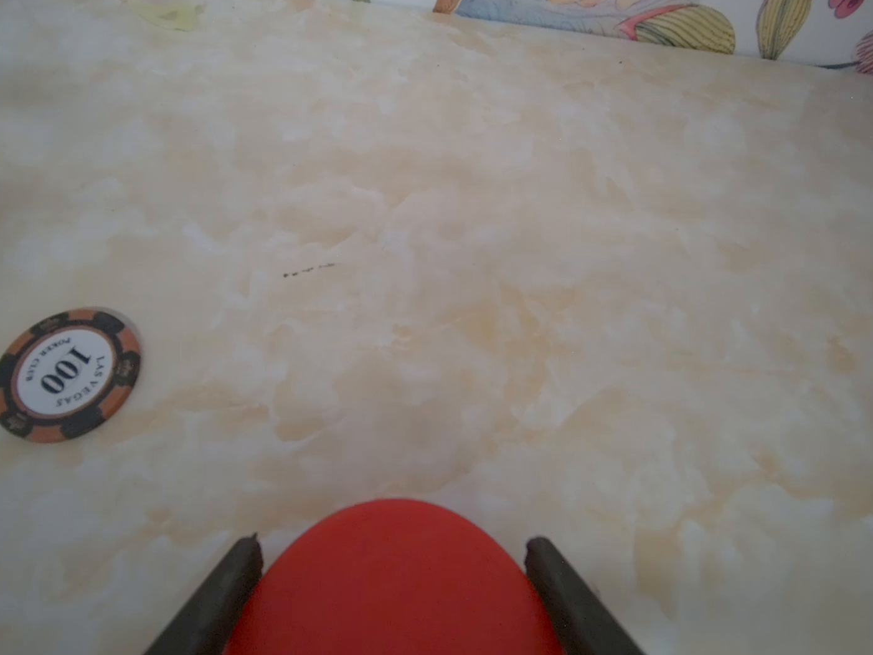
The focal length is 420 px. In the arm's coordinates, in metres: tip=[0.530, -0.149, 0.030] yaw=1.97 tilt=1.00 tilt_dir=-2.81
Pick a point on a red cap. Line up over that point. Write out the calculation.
Red cap: at (391, 611)
Where the gripper would land: (396, 564)
Offset right in the picture: about -0.002 m
Offset up in the picture: about -0.008 m
Picture right, in the arm's axes = (cos(yaw), sin(yaw)) = (cos(1.97), sin(1.97)) = (-0.389, 0.921)
Picture up, in the arm's axes = (-sin(yaw), cos(yaw)) = (-0.921, -0.389)
Move = offset right * picture right + offset up * picture up = -0.002 * (-0.389, 0.921) + (-0.008) * (-0.921, -0.389) = (0.008, 0.001) m
New position = tip + move = (0.530, -0.149) + (0.008, 0.001) = (0.538, -0.148) m
Distance to move = sqrt(0.008^2 + 0.001^2) = 0.008 m
Lined up before moving (within 0.02 m)? 0.008 < 0.02, so yes
